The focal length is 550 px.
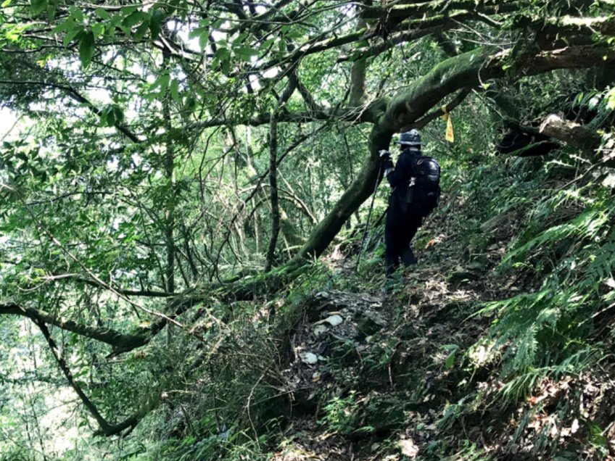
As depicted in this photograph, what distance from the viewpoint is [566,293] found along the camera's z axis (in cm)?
349

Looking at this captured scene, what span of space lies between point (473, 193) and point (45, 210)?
237 inches

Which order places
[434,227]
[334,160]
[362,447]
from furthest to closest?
[334,160] > [434,227] > [362,447]

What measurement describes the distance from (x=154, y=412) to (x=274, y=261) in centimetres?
302

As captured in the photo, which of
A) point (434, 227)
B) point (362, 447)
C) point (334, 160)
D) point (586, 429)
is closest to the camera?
point (586, 429)

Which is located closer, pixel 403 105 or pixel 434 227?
pixel 403 105

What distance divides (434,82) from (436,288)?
232 cm

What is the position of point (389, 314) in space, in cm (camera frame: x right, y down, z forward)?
(95, 99, 644)

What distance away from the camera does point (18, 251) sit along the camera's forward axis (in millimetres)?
6401

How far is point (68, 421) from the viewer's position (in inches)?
300

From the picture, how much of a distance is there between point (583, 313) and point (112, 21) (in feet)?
11.6

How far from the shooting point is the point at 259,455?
15.9 ft

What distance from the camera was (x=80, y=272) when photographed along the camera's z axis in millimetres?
5729

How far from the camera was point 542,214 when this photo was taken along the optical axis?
5.18 meters

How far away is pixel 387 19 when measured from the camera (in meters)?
4.79

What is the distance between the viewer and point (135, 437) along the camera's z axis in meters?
7.30

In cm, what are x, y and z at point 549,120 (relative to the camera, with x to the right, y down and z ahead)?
(183, -83, 421)

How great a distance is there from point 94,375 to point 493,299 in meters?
5.49

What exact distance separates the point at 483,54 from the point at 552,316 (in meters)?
2.83

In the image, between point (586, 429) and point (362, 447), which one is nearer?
point (586, 429)

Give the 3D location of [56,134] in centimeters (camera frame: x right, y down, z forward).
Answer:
(-289, -111, 635)

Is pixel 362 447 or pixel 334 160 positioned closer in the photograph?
pixel 362 447

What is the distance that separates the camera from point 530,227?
4.96 m
